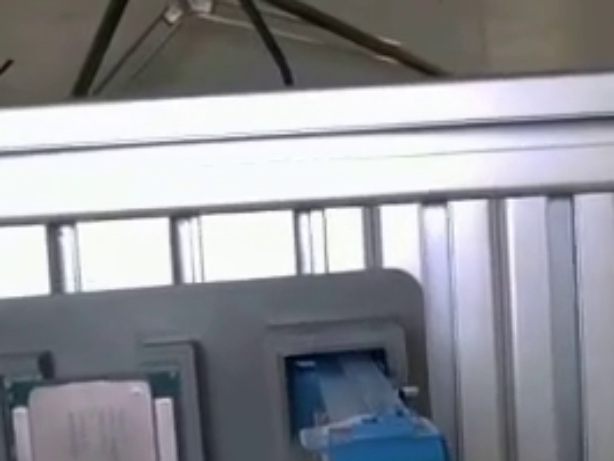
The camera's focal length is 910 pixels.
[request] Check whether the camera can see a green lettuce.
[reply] no
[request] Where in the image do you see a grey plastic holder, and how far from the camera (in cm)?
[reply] 237,334, 28.1 cm
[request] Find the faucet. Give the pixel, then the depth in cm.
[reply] not in the image
